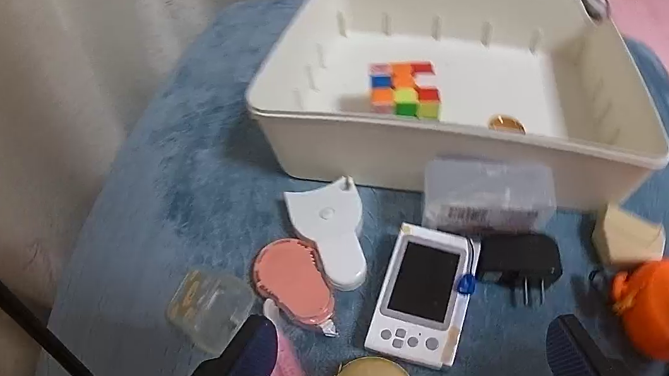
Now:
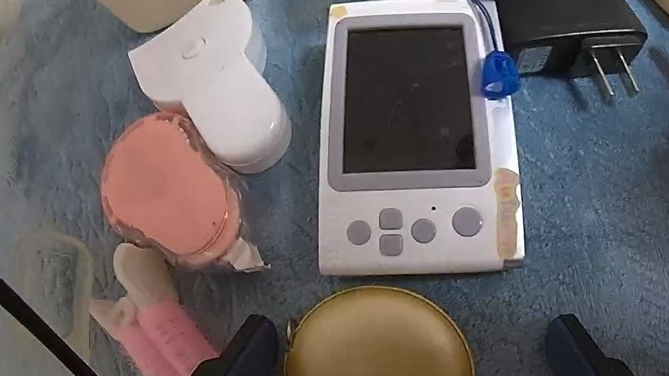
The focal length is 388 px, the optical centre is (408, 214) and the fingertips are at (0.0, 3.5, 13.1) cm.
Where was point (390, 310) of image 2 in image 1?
[387, 371]
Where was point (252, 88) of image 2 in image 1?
[356, 254]
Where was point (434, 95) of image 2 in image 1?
[436, 285]
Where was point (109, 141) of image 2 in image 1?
[257, 235]
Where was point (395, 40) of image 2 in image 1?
[427, 252]
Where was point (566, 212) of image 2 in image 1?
[484, 353]
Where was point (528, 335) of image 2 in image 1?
out of view
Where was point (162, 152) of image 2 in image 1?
[297, 262]
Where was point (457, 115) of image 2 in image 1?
[443, 297]
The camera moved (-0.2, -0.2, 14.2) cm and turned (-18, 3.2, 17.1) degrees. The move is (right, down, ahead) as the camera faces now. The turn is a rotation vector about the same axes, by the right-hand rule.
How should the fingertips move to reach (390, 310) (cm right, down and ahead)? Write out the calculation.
In image 1: (387, 371)
Lens distortion: too large to triangulate
Depth ≈ 10.3 cm
Right of the camera = (x - centre x) * depth / focal length = (390 - 408) * 10.3 / 388 = -0.5 cm
Down from the camera = (y - centre y) * depth / focal length = (310 - 214) * 10.3 / 388 = 2.5 cm
Offset = (right, down, depth) - fingertips = (-0.5, 2.5, 10.3) - (0.0, 3.5, 13.1) = (-0.5, -1.0, -2.8) cm
Would closing now pinch that exact spot? maybe
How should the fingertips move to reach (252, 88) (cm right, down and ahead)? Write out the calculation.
In image 1: (356, 254)
Lens distortion: too large to triangulate
Depth ≈ 11.5 cm
Right of the camera ≈ -5.1 cm
Down from the camera ≈ -4.2 cm
Offset = (right, down, depth) - fingertips = (-5.1, -4.2, 11.5) - (0.0, 3.5, 13.1) = (-5.1, -7.7, -1.6) cm
Would closing now pinch that exact spot? no
